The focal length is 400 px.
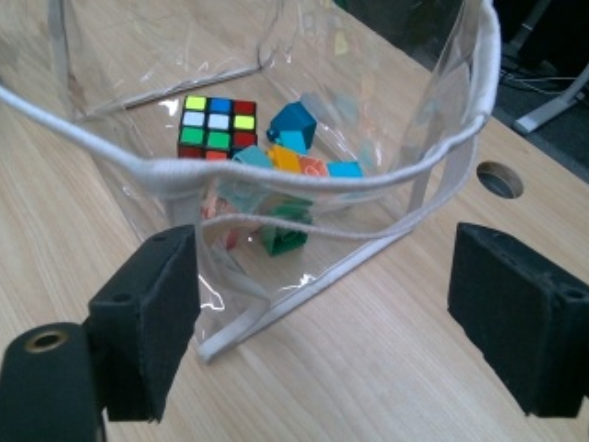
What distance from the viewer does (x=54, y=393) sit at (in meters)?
0.051

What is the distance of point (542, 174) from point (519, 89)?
5.419 ft

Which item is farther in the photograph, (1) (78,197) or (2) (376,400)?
(1) (78,197)

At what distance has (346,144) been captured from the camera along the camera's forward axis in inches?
15.39

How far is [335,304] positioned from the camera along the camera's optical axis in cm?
28.9

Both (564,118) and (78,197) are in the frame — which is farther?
(564,118)

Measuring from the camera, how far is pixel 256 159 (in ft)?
0.895

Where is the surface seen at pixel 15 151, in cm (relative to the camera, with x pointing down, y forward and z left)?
(-5.6, 31.7, 22.4)

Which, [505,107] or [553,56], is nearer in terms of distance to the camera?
[505,107]

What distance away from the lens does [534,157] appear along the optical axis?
0.436m

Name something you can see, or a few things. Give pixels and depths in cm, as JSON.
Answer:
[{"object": "colour cube puzzle", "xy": [218, 127], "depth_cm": 29.1}]

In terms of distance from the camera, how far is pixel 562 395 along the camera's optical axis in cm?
7.1

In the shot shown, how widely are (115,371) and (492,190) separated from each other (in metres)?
0.409

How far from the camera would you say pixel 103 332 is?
6.5 cm

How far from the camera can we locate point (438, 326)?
0.294 metres

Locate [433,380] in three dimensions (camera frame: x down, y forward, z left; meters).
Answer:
(0.107, 0.269, -0.094)

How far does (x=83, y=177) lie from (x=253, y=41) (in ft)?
0.866

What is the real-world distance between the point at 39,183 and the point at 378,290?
27.2cm
